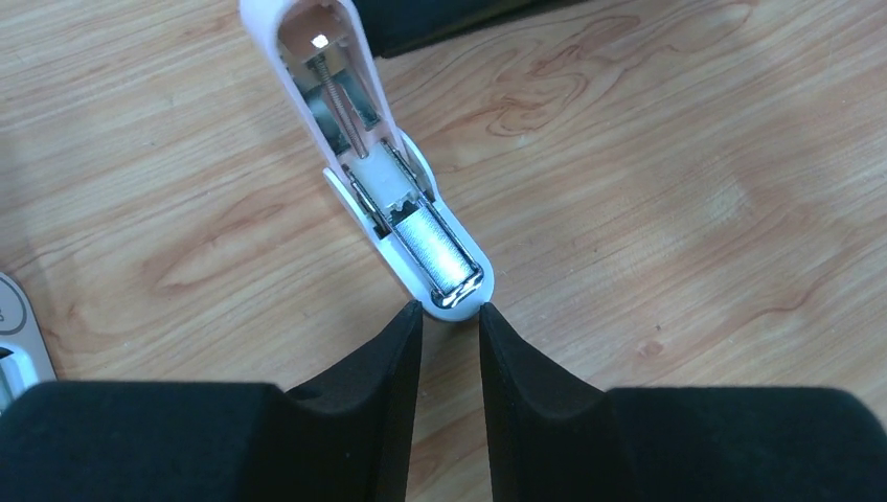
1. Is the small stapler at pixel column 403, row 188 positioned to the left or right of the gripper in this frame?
left
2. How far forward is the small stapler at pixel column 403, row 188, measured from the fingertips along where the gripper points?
about 2.7 cm
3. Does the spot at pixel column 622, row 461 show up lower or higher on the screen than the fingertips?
lower
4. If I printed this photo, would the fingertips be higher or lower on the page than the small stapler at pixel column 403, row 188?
lower
